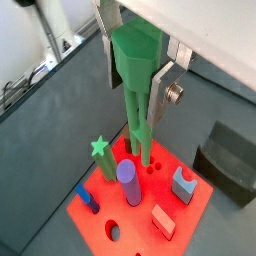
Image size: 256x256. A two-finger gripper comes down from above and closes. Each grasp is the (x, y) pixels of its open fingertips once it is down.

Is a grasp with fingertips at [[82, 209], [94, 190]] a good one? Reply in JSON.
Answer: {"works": true}

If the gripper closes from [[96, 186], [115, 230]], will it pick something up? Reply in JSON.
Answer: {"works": false, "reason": "slips"}

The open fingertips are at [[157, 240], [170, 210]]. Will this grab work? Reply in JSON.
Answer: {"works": true}

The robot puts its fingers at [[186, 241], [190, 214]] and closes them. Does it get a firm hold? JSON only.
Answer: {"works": false, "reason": "misses"}

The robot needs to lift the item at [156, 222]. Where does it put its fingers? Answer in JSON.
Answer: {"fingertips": [[156, 234], [169, 213]]}

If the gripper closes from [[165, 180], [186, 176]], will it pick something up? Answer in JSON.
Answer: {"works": true}

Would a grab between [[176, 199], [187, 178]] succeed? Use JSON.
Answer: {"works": true}

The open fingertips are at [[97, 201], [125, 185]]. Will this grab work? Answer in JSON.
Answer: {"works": false, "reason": "finger_hits_object"}

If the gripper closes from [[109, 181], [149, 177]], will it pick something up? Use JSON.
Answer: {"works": true}

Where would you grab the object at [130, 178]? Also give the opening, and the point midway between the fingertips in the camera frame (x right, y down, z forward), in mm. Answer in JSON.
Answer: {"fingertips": [[115, 188], [142, 172]], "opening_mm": 54, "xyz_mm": [7, 71, 288]}

